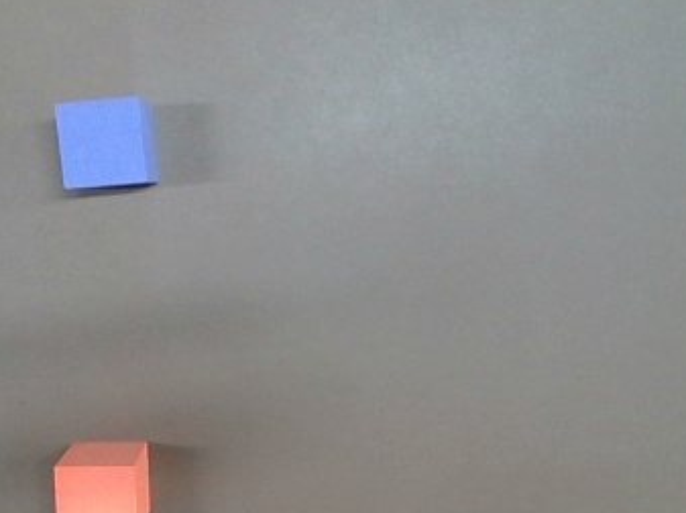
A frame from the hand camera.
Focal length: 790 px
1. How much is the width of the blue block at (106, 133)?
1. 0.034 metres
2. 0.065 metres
2
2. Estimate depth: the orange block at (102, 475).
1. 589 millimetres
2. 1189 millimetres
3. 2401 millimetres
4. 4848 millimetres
1
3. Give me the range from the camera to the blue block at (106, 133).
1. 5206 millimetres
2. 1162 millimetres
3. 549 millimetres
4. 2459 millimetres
3
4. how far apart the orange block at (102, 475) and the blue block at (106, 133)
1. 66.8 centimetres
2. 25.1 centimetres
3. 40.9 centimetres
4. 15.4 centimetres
2
